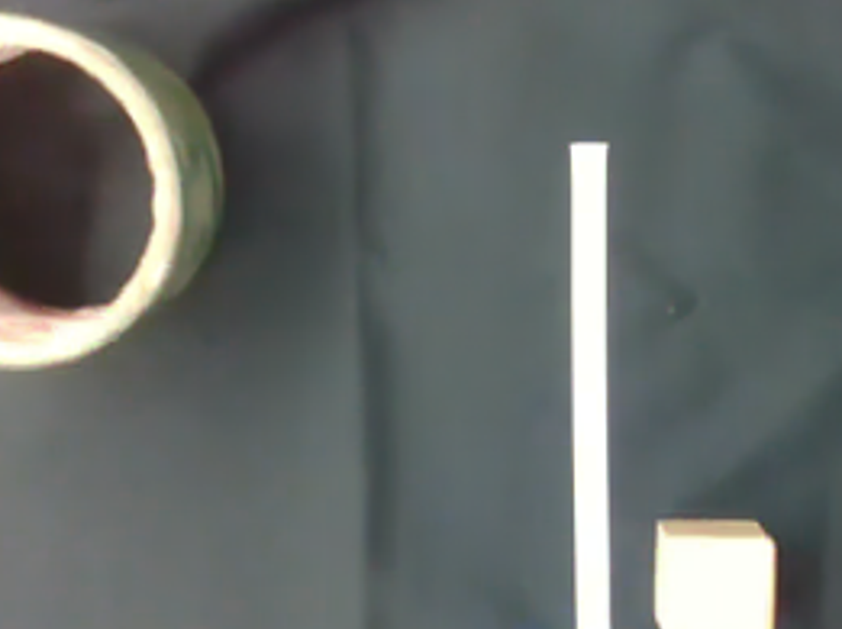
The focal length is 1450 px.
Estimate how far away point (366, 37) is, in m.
0.438
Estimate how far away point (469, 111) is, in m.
0.441
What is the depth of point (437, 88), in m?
0.440
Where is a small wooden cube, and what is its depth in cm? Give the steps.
Position in the image: (714, 553)
Opposite edges: (656, 583), (775, 583)
Size in pixels = 775 - 656 = 119 px
Actual size ≈ 3.4 cm
Distance = focal length × actual size / size in pixels = 1450 × 3.4 / 119 = 41.4 cm
